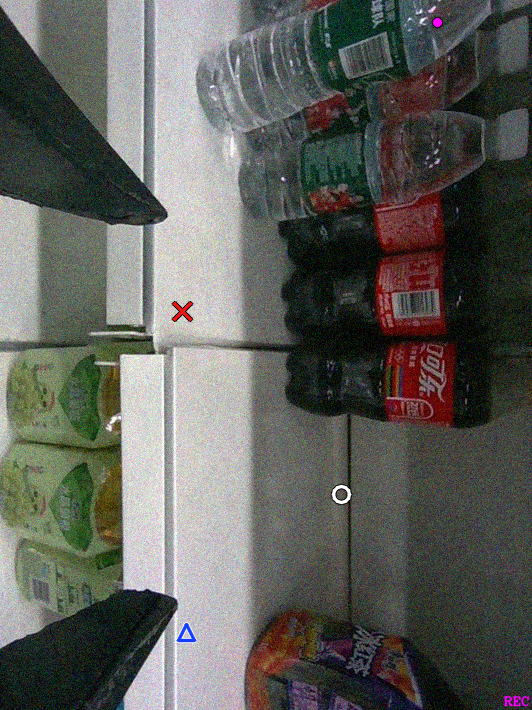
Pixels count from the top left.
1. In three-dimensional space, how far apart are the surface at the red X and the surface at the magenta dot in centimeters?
24.4
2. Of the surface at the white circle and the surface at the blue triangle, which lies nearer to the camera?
surface at the blue triangle
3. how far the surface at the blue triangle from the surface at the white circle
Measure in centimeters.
31.0
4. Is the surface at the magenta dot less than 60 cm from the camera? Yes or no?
yes
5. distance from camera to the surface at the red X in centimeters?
33.2
